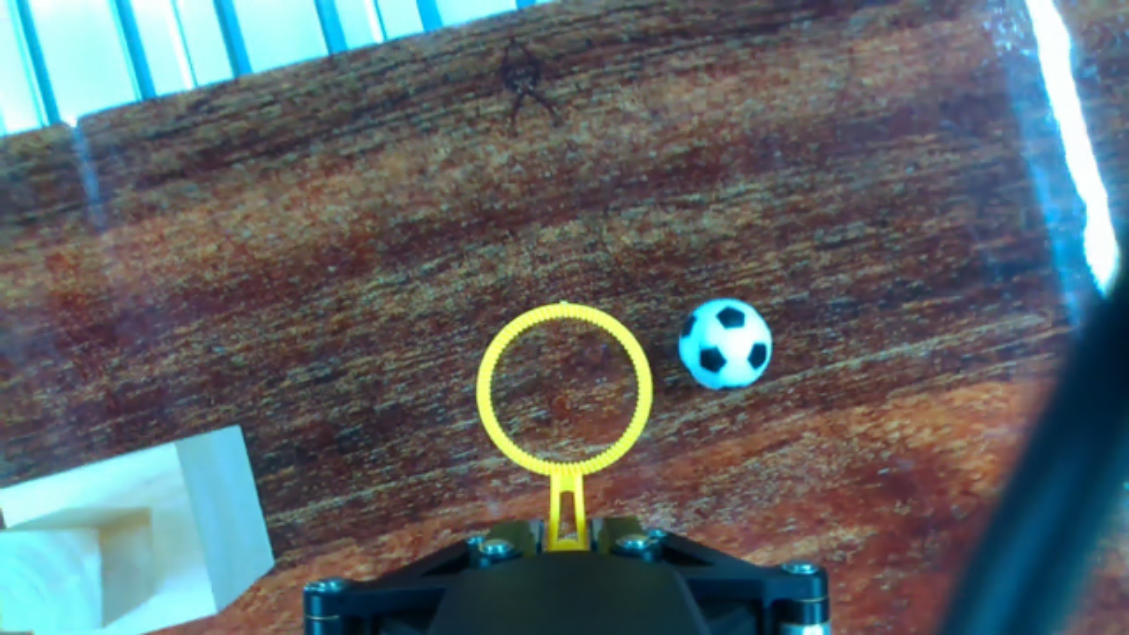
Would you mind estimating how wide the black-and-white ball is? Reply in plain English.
The estimated width of the black-and-white ball is 3.4 cm.
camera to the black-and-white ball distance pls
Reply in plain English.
Along the camera's viewing axis, the black-and-white ball is 29.4 cm out.
